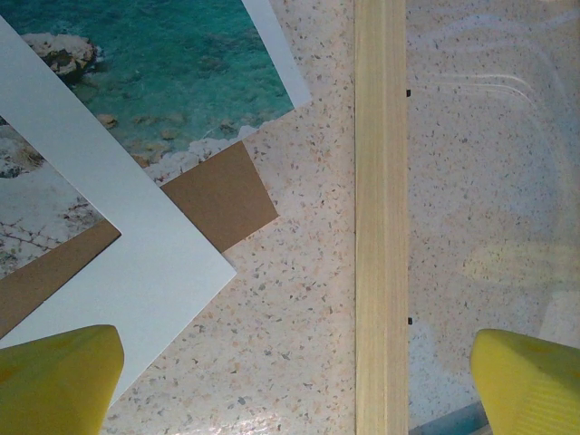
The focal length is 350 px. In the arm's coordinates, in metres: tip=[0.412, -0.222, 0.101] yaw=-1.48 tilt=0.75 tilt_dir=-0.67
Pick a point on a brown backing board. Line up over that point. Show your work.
Brown backing board: pixel (222, 204)
Where the gripper would land: (196, 296)
Offset right in the picture ≈ 0.012 m
Offset up in the picture ≈ 0.044 m
Picture right, in the arm's axes = (cos(yaw), sin(yaw)) = (cos(-1.48), sin(-1.48)) = (0.091, -0.996)
Picture up, in the arm's axes = (-sin(yaw), cos(yaw)) = (0.996, 0.091)
Move = offset right * picture right + offset up * picture up = 0.012 * (0.091, -0.996) + 0.044 * (0.996, 0.091) = (0.045, -0.008) m
Goal = tip + move = (0.412, -0.222) + (0.045, -0.008) = (0.457, -0.230) m
Length of the move = sqrt(0.045^2 + (-0.008)^2) = 0.046 m
Lined up before the move (within 0.02 m)? 0.046 >= 0.02, so no
